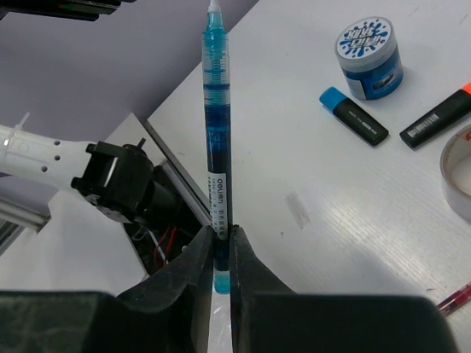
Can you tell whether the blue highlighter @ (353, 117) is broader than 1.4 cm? yes
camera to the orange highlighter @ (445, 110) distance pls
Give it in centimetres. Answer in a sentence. The orange highlighter @ (445, 110) appears at a camera distance of 34.2 cm.
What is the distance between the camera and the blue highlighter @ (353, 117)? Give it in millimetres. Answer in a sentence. The depth of the blue highlighter @ (353, 117) is 397 mm.
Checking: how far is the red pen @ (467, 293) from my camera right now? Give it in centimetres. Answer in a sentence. The depth of the red pen @ (467, 293) is 27.6 cm.
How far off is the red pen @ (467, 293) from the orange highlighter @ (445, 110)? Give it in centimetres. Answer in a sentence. The actual distance between the orange highlighter @ (445, 110) and the red pen @ (467, 293) is close to 18.3 cm.
